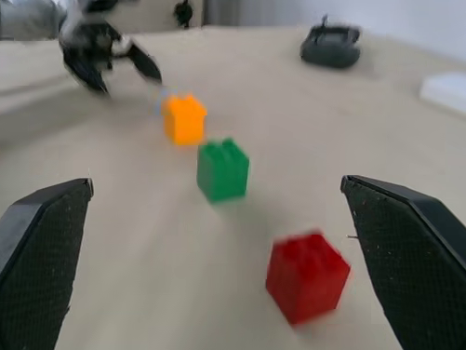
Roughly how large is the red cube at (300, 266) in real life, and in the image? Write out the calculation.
True size ≈ 4.9 cm
Endpoints: (282, 239), (330, 310)
Apparent size = sqrt((330 - 282)^2 + (310 - 239)^2) = 86 px
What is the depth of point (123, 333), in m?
0.199
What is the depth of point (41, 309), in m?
0.069
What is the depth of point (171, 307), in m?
0.214
